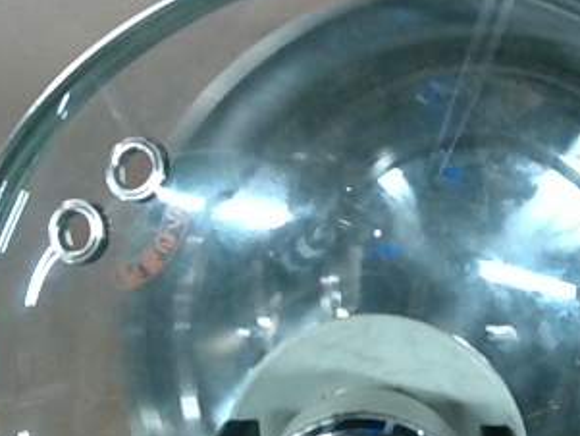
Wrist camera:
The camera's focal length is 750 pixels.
**Question:** Work out how far the surface at (241,134) is from the camera's viewpoint. (in mm) Don't use digits.
**Answer:** One hundred ninety-one millimetres

**Question:** Work out how far the surface at (390,211) is from the camera's viewpoint. (in mm) Don't use digits.
**Answer:** One hundred ninety-one millimetres

**Question:** Work out how far the surface at (338,298) is from the camera's viewpoint. (in mm) Don't use digits.
**Answer:** One hundred ninety-two millimetres

**Question:** Work out how far the surface at (340,29) is from the camera's viewpoint. (in mm) Don't use digits.
**Answer:** One hundred eighty-four millimetres

**Question:** Work out how far the surface at (324,24) is from the camera's viewpoint. (in mm) Don't use digits.
**Answer:** One hundred eighty-four millimetres

**Question:** Work out how far the surface at (222,139) is from the camera's viewpoint. (in mm) Don't use digits.
**Answer:** One hundred ninety-two millimetres

**Question:** Need depth of the surface at (434,307) from the camera. (in mm) Don't use digits.
**Answer:** One hundred ninety-one millimetres

**Question:** Please compute the straight-line distance between the surface at (241,134) and the surface at (390,211). (in mm) Don't use digits.
**Answer:** Forty-two millimetres

